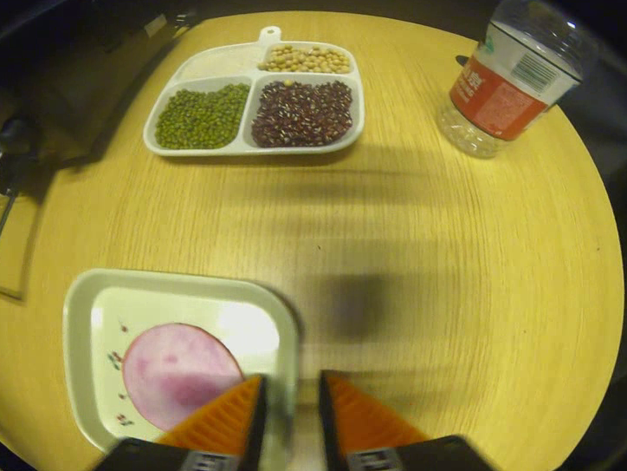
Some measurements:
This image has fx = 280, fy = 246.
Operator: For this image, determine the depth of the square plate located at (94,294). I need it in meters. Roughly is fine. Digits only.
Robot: 0.14
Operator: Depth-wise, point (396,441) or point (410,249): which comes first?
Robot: point (396,441)
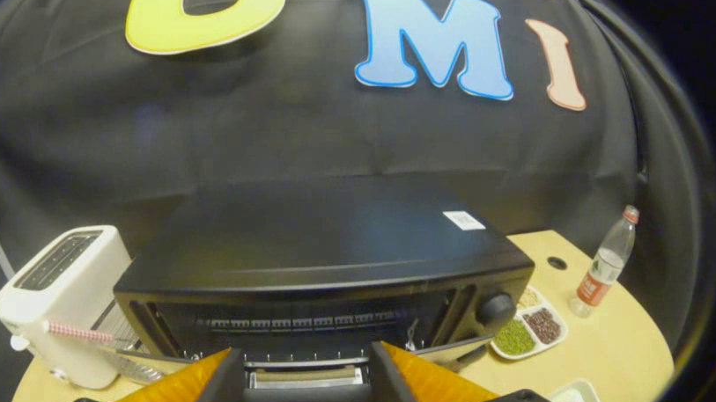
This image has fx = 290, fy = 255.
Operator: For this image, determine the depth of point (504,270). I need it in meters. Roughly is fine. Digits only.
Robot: 0.20
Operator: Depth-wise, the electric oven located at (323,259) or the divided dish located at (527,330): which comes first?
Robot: electric oven
